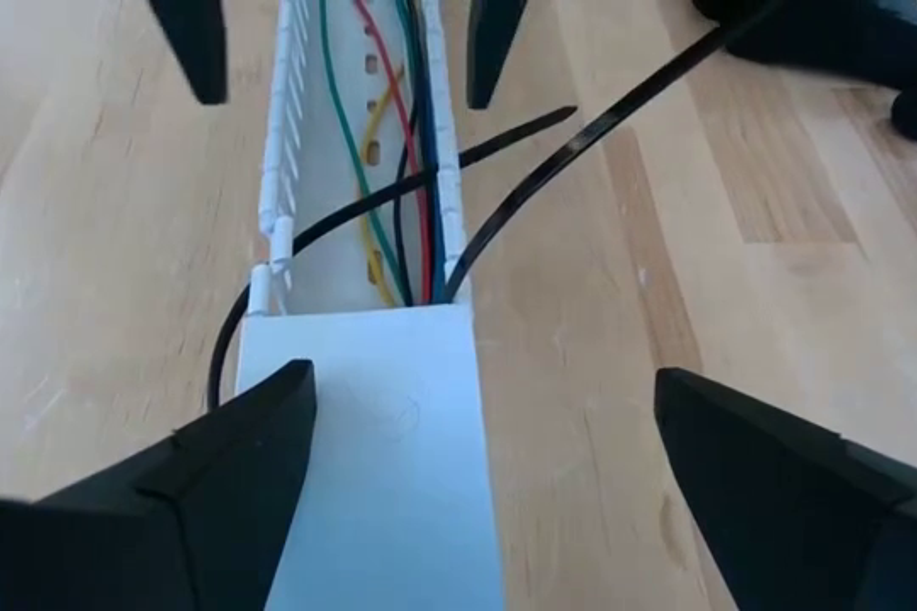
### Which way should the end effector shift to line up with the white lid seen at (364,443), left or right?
left

